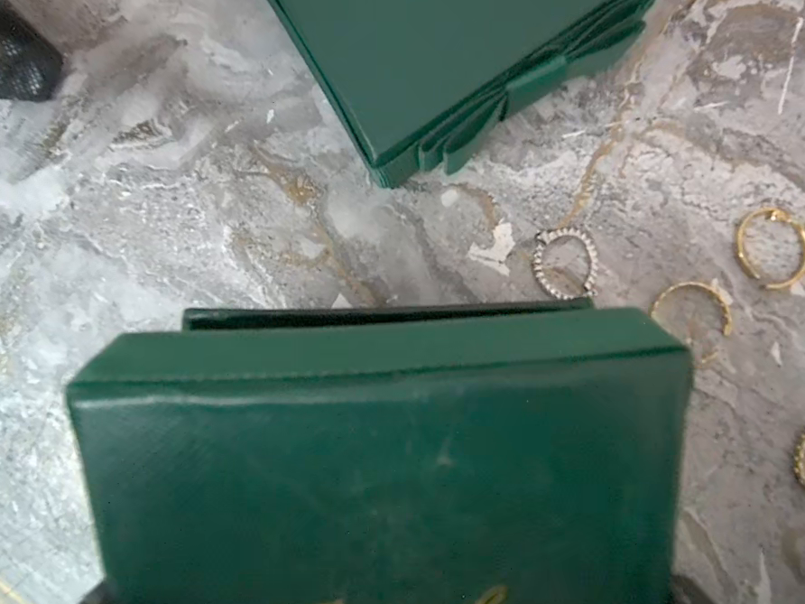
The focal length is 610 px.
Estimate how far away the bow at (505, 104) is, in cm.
14.4
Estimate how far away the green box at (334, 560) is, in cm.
8.2
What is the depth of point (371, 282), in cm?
17.3
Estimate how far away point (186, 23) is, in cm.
19.0
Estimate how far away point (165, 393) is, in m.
0.074
